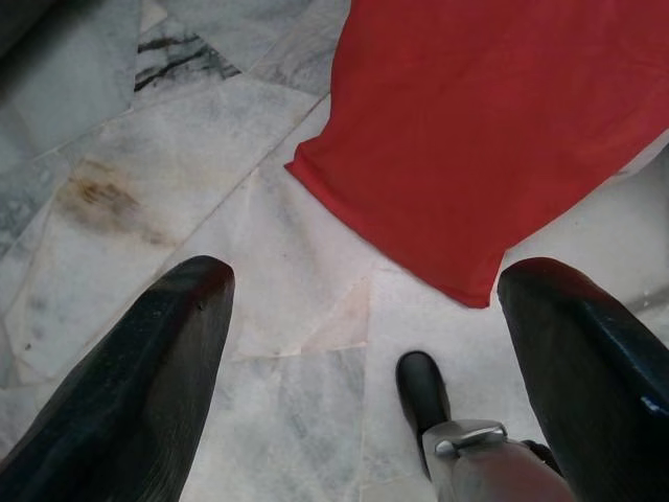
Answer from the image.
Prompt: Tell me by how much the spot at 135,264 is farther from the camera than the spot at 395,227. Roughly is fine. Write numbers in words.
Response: twelve centimetres

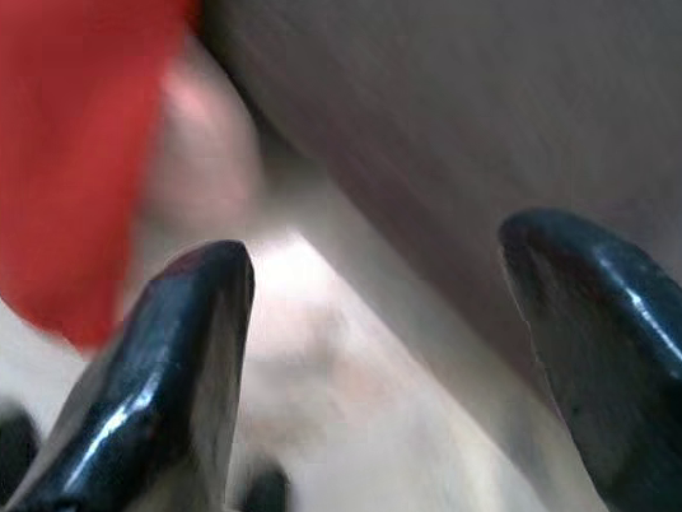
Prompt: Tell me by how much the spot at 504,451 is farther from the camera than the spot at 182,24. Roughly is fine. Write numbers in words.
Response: thirty-three centimetres

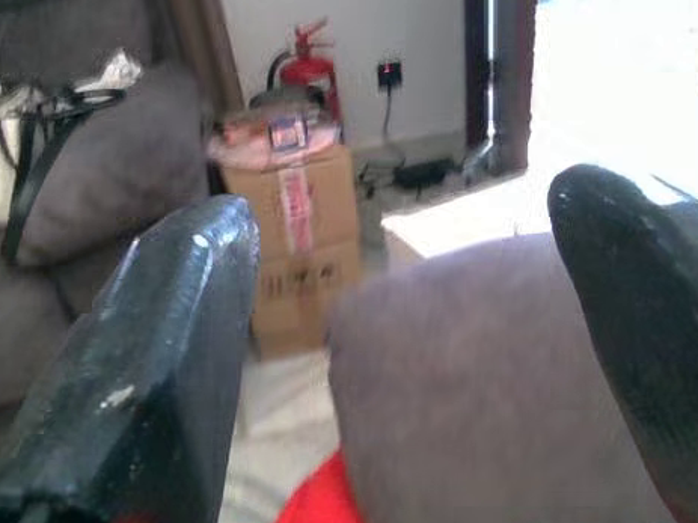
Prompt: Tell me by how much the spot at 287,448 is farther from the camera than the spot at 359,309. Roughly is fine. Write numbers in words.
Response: fifty-eight centimetres

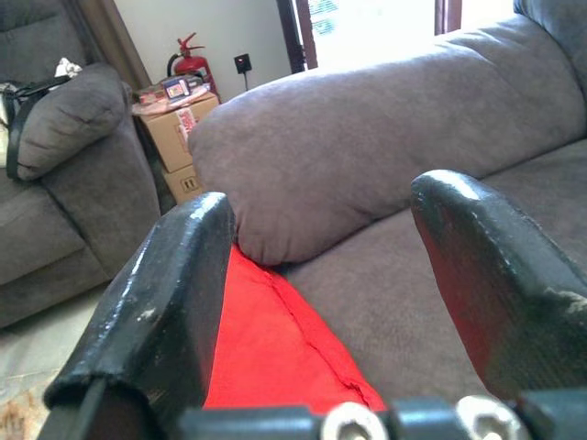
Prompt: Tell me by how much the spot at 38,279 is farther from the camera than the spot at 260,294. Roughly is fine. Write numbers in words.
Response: fifty-nine centimetres

